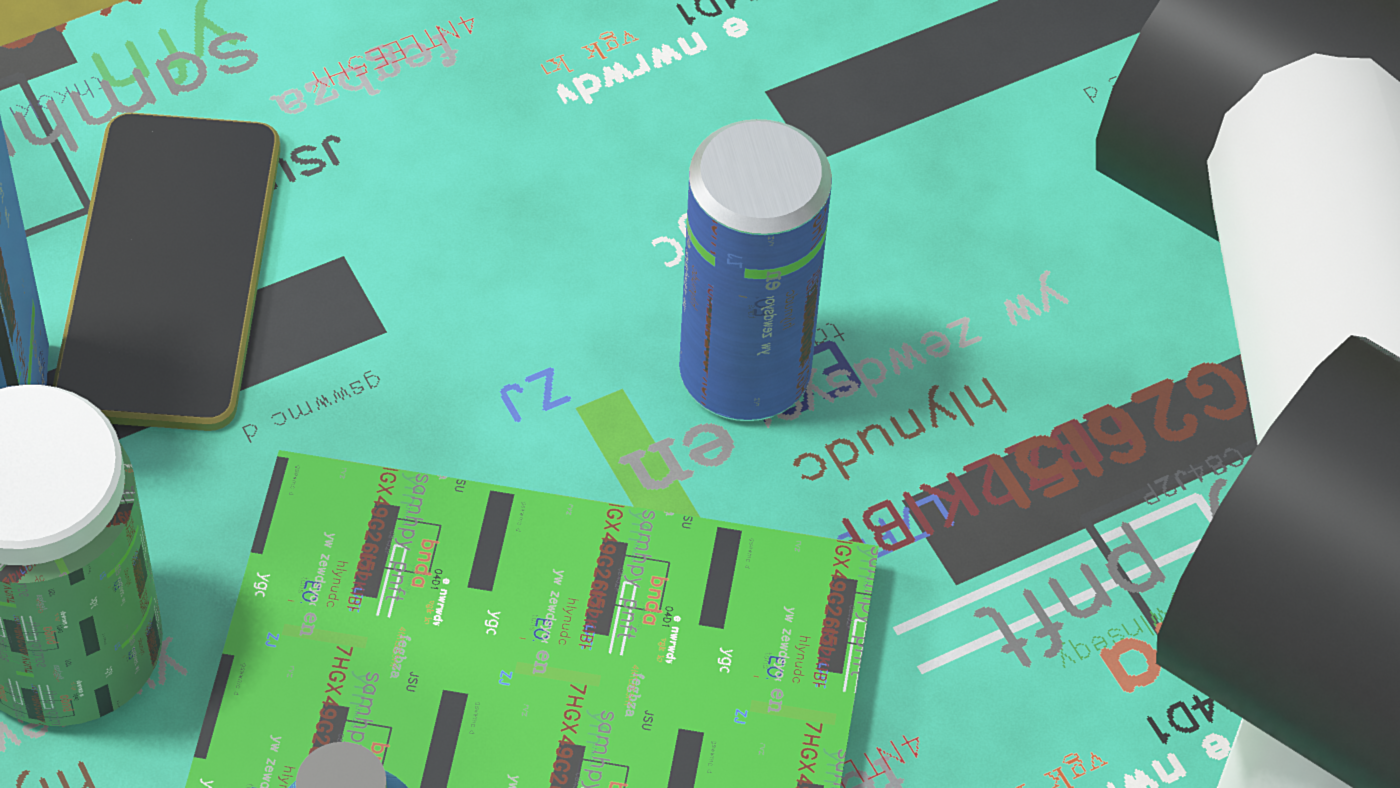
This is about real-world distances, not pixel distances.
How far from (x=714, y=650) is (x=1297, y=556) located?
1.560 ft

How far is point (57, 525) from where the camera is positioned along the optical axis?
1210mm

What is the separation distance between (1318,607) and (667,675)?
0.476m

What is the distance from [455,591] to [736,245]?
171 mm

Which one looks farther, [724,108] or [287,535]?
[724,108]

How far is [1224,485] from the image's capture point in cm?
139.1

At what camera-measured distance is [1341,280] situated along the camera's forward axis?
3.272 ft

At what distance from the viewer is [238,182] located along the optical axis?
1446mm

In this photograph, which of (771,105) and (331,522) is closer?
(331,522)

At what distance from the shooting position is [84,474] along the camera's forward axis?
1.222 metres

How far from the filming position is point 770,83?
149.5cm

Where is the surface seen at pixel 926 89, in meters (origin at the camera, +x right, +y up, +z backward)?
(0.096, 0.129, -1.496)

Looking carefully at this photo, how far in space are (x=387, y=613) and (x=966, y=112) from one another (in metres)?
0.348

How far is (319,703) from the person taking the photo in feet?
4.277

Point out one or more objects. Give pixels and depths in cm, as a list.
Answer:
- can (753,268): 130.9 cm

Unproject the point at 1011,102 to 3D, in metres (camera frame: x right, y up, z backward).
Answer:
(0.132, 0.124, -1.494)

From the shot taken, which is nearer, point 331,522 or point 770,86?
point 331,522

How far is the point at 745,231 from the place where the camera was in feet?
4.234
